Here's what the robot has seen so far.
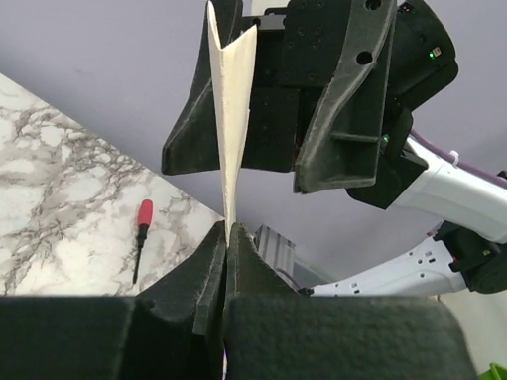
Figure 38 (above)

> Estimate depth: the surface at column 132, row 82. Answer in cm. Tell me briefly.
Approximately 72.8 centimetres.
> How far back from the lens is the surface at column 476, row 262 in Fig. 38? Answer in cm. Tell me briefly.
It's 45.9 centimetres away.
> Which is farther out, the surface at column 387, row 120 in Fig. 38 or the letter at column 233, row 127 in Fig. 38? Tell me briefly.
The surface at column 387, row 120 in Fig. 38 sits farther back.
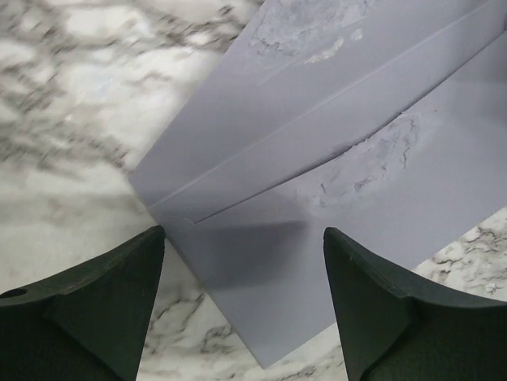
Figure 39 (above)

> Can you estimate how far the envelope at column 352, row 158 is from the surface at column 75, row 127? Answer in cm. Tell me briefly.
Approximately 13.3 centimetres.
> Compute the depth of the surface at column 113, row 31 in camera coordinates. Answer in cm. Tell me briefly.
It's about 13.6 centimetres away.
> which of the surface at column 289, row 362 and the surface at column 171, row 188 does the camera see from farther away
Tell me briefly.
My answer is the surface at column 289, row 362.
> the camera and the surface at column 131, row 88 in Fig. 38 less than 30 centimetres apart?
no
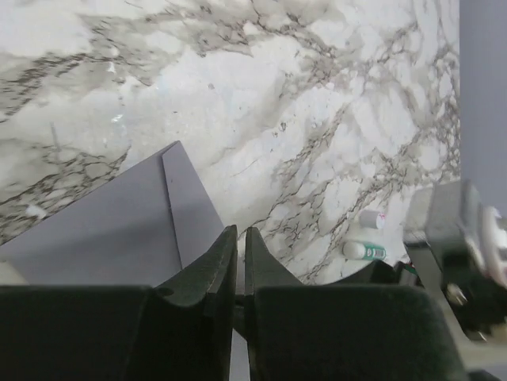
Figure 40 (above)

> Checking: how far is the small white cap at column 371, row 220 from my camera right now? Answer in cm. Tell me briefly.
The camera is 34.8 centimetres from the small white cap at column 371, row 220.
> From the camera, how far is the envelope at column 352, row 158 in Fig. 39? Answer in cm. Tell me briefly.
Maybe 16.5 centimetres.
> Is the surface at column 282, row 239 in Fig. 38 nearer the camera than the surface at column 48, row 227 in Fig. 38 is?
no
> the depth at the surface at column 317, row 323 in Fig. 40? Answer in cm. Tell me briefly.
3.2 centimetres from the camera.
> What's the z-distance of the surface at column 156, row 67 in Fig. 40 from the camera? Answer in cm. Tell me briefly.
It's 19.0 centimetres away.
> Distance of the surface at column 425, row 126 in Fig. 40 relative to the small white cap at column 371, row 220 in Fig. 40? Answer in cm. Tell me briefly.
roughly 21.2 centimetres
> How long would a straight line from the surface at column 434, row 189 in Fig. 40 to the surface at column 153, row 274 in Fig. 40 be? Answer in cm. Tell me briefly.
~16.6 centimetres
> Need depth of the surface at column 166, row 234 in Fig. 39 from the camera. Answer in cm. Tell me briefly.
The camera is 15.4 centimetres from the surface at column 166, row 234 in Fig. 39.
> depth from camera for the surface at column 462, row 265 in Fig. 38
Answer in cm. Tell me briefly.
46.9 centimetres, roughly.
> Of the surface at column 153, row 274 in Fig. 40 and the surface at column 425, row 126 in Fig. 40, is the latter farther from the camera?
yes
